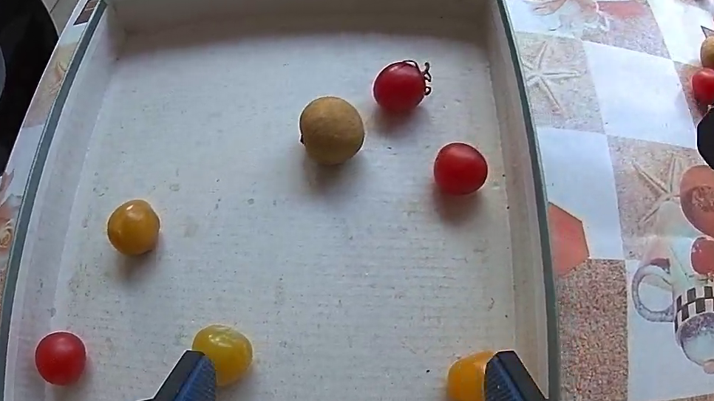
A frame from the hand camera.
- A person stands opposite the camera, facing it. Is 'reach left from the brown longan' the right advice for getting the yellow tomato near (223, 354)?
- No
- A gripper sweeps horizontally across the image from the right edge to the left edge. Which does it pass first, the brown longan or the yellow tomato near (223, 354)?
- The brown longan
